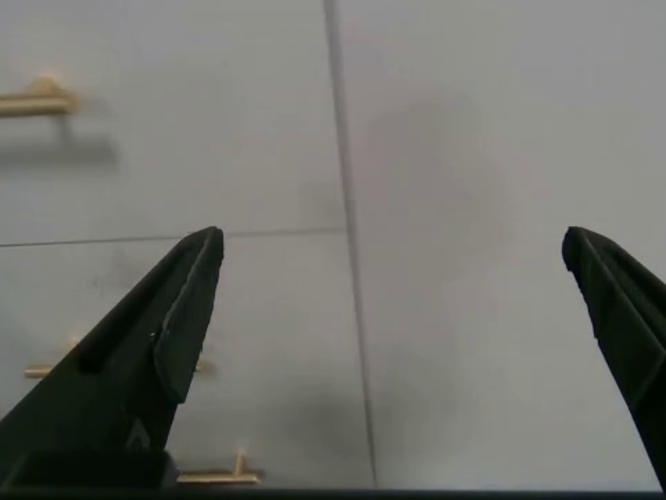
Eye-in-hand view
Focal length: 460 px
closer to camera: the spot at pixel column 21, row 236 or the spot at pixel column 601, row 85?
spot at pixel column 601, row 85

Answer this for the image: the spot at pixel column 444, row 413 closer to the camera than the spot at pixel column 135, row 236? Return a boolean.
false

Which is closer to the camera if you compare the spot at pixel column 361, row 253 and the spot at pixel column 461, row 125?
spot at pixel column 461, row 125

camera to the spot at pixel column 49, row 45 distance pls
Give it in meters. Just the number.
0.221

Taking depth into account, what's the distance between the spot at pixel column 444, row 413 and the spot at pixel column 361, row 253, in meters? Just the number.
0.247

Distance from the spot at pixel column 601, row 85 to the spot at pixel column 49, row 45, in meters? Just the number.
0.270

